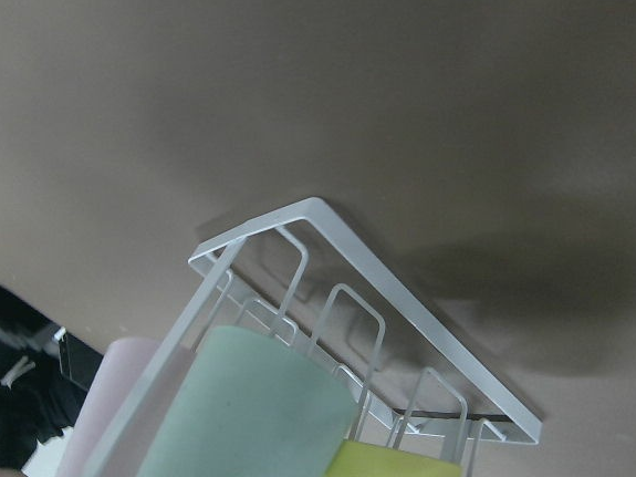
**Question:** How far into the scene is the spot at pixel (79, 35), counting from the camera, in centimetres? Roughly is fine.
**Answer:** 24 centimetres

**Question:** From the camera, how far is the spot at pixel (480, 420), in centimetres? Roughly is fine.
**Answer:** 37 centimetres

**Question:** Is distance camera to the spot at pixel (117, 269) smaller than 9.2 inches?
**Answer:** No

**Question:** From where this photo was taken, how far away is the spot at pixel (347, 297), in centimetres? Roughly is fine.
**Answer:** 32 centimetres

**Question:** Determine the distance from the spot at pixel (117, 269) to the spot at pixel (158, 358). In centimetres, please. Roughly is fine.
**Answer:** 23 centimetres

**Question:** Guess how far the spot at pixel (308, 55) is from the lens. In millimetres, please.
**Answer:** 195 millimetres

